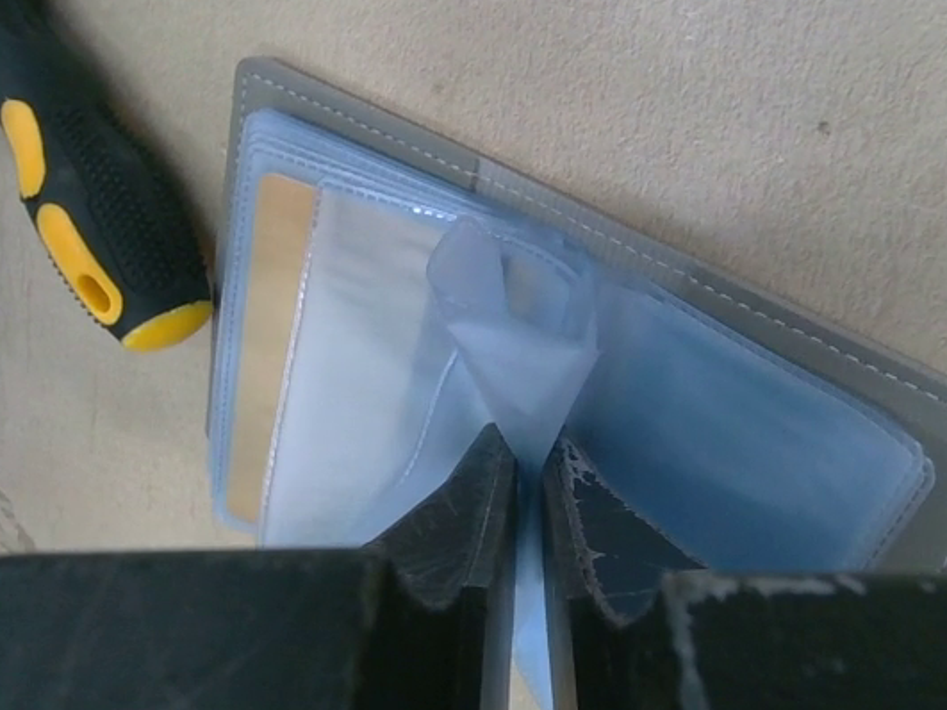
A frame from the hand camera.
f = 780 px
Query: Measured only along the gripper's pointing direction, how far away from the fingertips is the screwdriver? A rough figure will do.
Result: 2 inches
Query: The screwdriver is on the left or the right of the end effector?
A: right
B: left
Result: B
